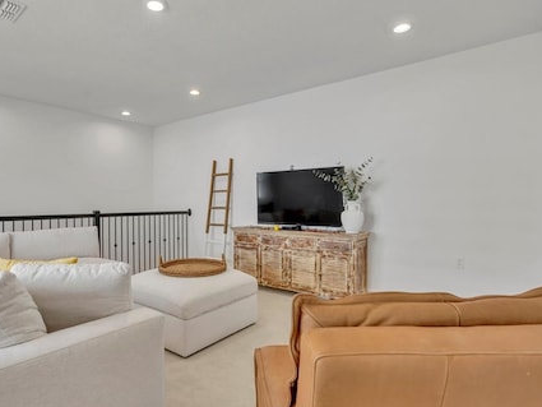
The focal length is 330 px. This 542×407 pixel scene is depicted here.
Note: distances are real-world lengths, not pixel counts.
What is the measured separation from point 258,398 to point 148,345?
23.3 inches

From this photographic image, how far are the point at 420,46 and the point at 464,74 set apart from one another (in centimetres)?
56

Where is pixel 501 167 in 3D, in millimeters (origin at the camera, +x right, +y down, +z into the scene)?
(2117, -335, 3373)

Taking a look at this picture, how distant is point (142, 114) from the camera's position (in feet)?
17.3

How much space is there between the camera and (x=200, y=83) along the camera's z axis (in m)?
4.02

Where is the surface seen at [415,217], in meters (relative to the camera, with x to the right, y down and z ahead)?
(1.50, 0.15, 3.75)

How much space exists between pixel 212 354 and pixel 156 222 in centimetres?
370

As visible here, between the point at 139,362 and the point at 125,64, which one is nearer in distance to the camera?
the point at 139,362

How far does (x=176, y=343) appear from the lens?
239cm

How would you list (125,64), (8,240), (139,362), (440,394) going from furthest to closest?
(125,64) > (8,240) > (139,362) > (440,394)

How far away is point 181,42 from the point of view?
9.66 feet

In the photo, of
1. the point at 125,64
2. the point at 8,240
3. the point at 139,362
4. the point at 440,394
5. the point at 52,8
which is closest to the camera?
the point at 440,394

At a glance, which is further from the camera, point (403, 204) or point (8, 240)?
point (403, 204)

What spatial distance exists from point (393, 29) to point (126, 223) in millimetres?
4640

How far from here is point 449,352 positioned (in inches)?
29.8

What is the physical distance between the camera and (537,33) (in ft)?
10.5

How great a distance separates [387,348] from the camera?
76 centimetres

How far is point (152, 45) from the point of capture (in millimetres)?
2957

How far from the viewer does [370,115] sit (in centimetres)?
400

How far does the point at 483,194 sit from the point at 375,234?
1.08 m

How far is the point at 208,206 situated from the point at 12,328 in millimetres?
4299

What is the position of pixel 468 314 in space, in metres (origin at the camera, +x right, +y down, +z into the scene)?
(0.52, 0.30, 0.95)

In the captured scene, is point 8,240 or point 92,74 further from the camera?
point 92,74
